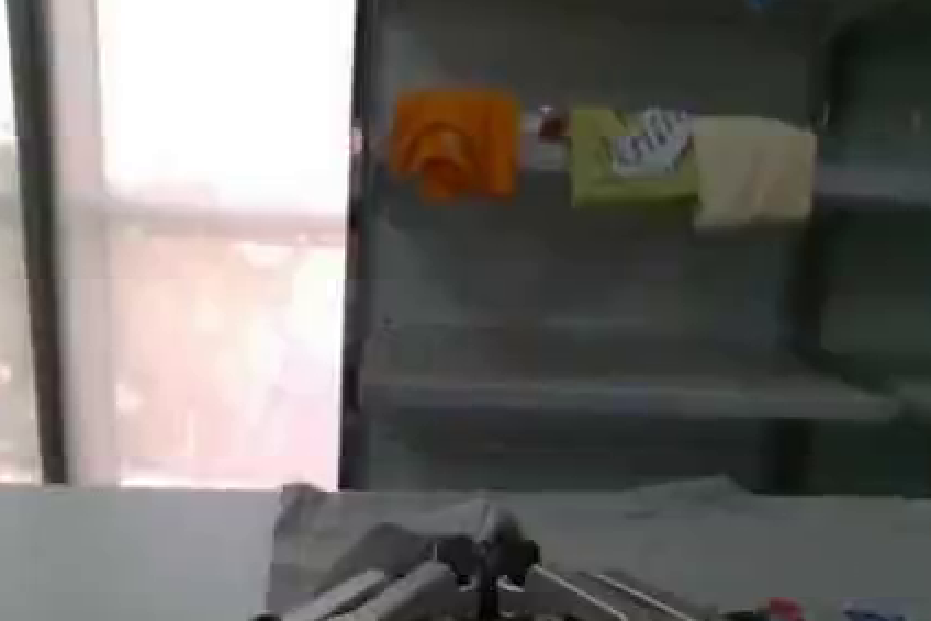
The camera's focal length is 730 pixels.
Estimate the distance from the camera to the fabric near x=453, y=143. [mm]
1011
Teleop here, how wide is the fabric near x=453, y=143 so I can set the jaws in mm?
179
